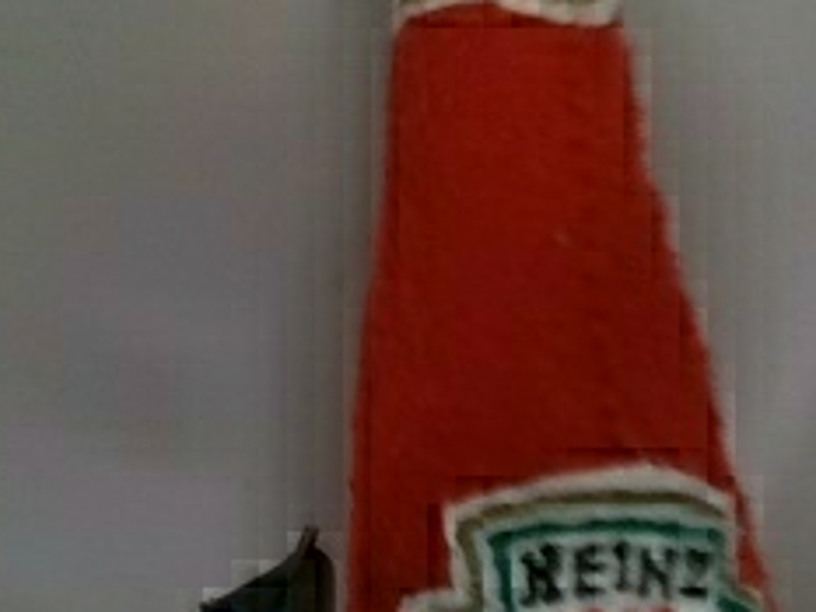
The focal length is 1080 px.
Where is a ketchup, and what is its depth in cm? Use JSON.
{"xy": [544, 354], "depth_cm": 17.9}
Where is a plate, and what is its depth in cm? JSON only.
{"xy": [19, 323], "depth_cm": 21.9}
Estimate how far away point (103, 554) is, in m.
0.219
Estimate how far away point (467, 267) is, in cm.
18.2
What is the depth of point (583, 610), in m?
0.174
